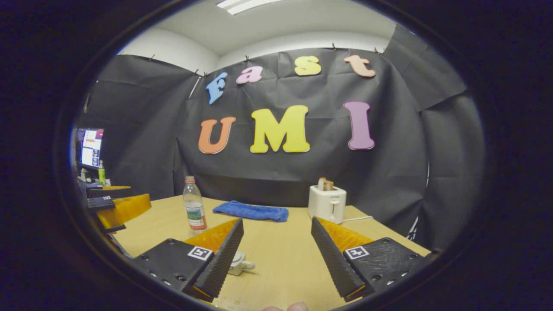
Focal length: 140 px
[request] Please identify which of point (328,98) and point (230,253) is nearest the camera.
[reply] Point (230,253).
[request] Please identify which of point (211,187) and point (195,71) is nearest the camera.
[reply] Point (211,187).
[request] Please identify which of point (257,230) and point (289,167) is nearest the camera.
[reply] Point (257,230).
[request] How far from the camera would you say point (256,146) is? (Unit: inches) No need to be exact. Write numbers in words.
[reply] Thirty-two inches.
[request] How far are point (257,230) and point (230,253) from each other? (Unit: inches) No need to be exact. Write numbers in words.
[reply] Seventeen inches.
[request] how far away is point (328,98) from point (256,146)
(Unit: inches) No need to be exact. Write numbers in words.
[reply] Twenty-two inches.
